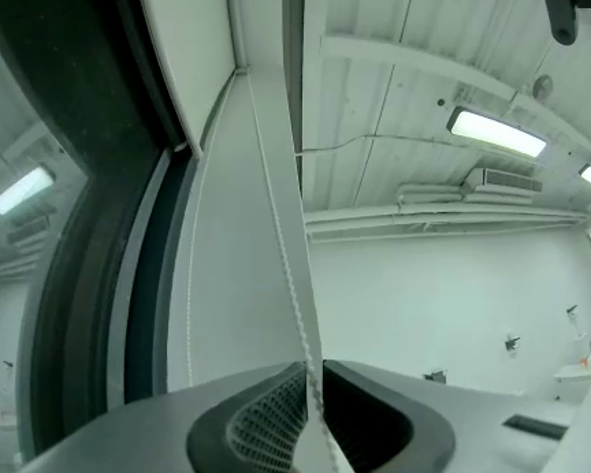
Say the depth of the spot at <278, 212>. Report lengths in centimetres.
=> 39.1 cm
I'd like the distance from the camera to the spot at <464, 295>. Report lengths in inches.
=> 68.7 in
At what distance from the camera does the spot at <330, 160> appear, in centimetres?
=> 176.7 cm
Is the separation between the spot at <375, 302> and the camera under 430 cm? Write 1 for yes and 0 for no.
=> 1
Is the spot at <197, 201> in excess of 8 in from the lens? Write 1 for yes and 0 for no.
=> 1
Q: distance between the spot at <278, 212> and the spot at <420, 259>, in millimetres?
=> 2147 mm
